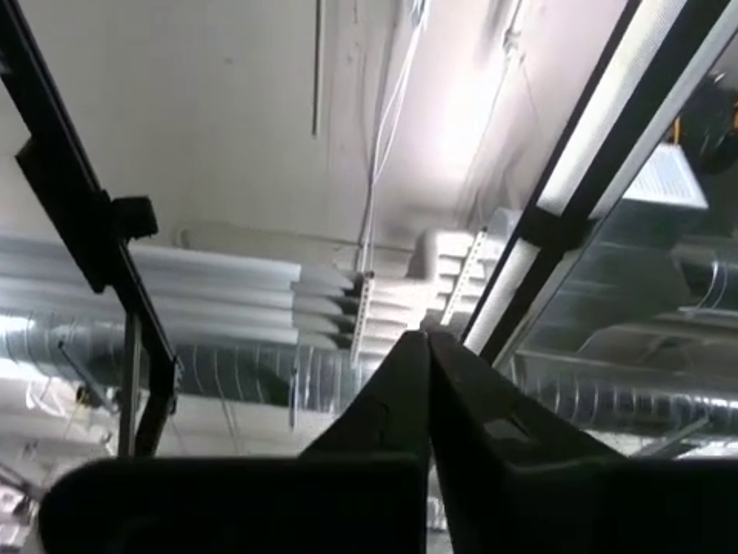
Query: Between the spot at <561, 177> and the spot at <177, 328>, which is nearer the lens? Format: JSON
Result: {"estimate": "spot at <561, 177>"}
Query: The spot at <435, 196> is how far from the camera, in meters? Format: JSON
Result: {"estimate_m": 2.22}
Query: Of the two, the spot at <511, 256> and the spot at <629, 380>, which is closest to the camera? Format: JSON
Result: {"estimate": "spot at <511, 256>"}
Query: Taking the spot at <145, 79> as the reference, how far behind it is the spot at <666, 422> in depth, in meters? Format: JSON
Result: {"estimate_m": 1.36}
